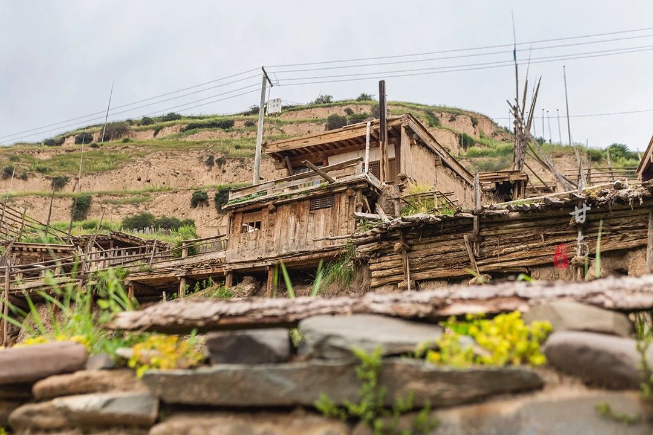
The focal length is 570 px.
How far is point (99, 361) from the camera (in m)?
3.059
